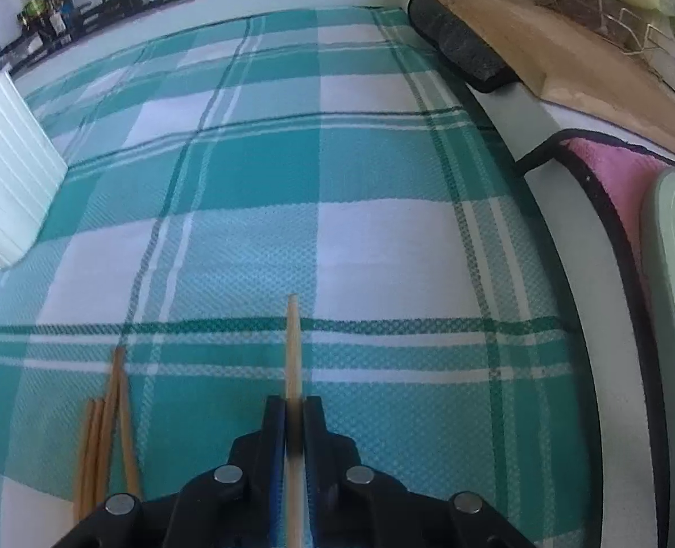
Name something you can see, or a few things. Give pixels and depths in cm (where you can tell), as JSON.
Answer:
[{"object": "single wooden chopstick", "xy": [294, 351], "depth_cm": 13.0}, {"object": "pink cloth", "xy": [609, 164]}, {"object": "black mat", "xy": [462, 48], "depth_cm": 22.0}, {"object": "wooden board", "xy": [582, 73]}]

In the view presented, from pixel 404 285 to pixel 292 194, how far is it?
8.4cm

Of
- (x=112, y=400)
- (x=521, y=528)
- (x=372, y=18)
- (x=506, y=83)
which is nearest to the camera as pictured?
(x=521, y=528)

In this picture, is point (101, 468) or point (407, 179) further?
point (407, 179)

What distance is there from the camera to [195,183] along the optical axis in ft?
0.688

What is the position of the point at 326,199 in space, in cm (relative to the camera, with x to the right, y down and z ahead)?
(-0.6, -4.2, 19.3)

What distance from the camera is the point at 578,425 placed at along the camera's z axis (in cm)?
11.6

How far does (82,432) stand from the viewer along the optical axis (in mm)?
121

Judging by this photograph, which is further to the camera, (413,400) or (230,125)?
(230,125)

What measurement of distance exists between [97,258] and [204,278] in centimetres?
8.3

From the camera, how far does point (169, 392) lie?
13.6 centimetres

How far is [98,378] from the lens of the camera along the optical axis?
138 millimetres

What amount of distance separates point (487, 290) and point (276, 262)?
0.103 metres

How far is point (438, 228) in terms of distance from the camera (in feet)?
0.584

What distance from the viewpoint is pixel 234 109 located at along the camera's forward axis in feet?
0.855

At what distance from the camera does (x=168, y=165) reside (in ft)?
0.734

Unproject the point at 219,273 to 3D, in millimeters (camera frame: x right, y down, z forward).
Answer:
(-59, -1, 169)

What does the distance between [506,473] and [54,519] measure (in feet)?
0.689
